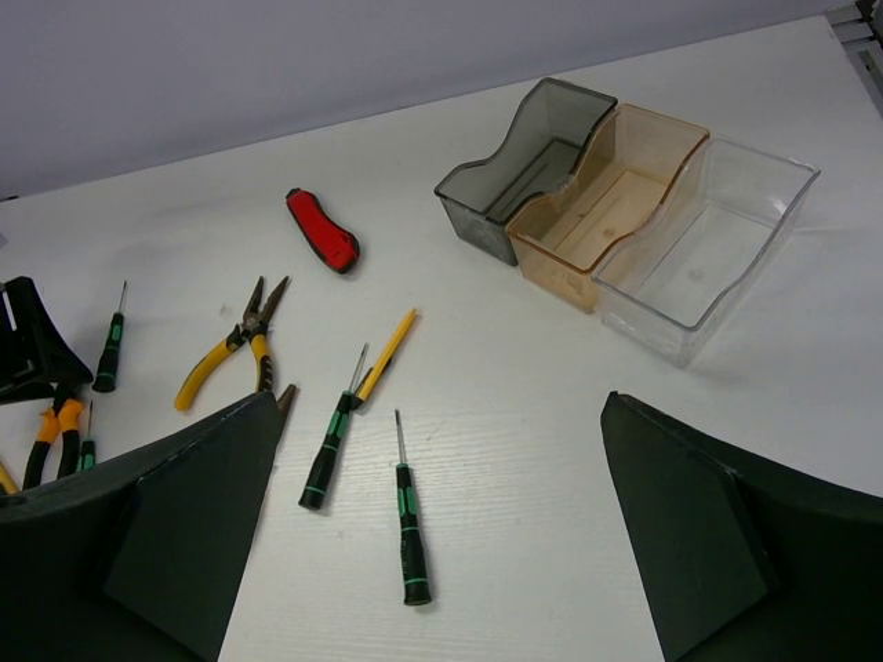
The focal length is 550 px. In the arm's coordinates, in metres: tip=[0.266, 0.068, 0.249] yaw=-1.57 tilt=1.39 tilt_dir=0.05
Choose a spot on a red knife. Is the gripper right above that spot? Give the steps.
Red knife: at (322, 229)
Going straight down, the gripper lands at: (549, 547)
Gap right in the picture ≈ -0.191 m
Gap up in the picture ≈ 0.304 m
Picture right, in the arm's axes = (cos(yaw), sin(yaw)) = (cos(-1.57), sin(-1.57)) = (0.001, -1.000)
Picture up, in the arm's axes = (-sin(yaw), cos(yaw)) = (1.000, 0.001)
Move = gap right * picture right + gap up * picture up = -0.191 * (0.001, -1.000) + 0.304 * (1.000, 0.001) = (0.304, 0.191) m
Goal = tip + move = (0.266, 0.068) + (0.304, 0.191) = (0.570, 0.259) m
Length of the move = sqrt(0.304^2 + 0.191^2) = 0.359 m
Lined up (within 0.02 m)? 0.359 >= 0.02, so no
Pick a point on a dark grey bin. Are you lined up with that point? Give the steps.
Dark grey bin: at (530, 164)
Going straight down, the gripper lands at: (549, 547)
Gap right in the picture ≈ 0.019 m, after correcting for the viewing angle (in raw pixels, the point is left of the landing spot)
Gap up in the picture ≈ 0.353 m
Picture right, in the arm's axes = (cos(yaw), sin(yaw)) = (cos(-1.57), sin(-1.57)) = (0.001, -1.000)
Picture up, in the arm's axes = (-sin(yaw), cos(yaw)) = (1.000, 0.001)
Move = gap right * picture right + gap up * picture up = 0.019 * (0.001, -1.000) + 0.353 * (1.000, 0.001) = (0.353, -0.019) m
Goal = tip + move = (0.266, 0.068) + (0.353, -0.019) = (0.619, 0.049) m
Length of the move = sqrt(0.353^2 + (-0.019)^2) = 0.354 m
Lined up (within 0.02 m)? 0.354 >= 0.02, so no
